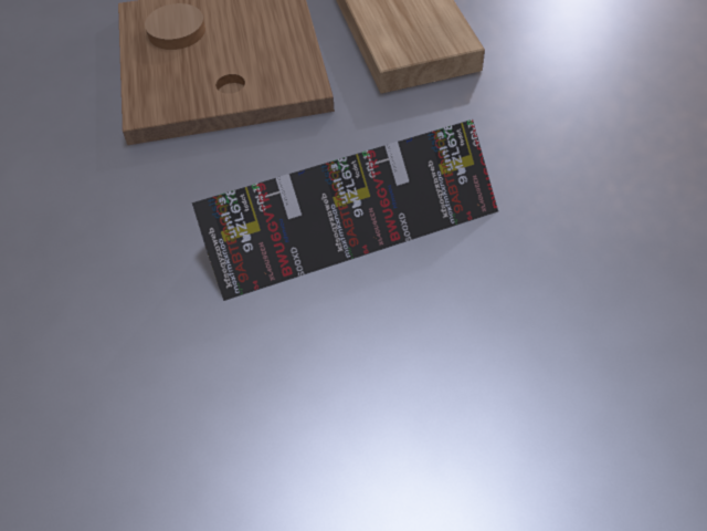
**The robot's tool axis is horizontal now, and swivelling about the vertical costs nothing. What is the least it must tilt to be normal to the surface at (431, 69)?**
approximately 0 degrees

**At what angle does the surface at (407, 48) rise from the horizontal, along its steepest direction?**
approximately 0 degrees

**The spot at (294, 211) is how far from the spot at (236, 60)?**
approximately 14 centimeters

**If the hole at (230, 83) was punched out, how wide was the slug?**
approximately 2 centimeters

